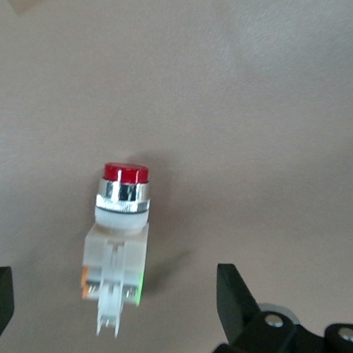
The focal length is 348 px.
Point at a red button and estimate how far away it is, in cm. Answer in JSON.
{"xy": [119, 237], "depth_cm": 17.5}
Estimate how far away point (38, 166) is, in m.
0.20
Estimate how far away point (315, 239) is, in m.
0.19
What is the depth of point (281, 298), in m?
0.19
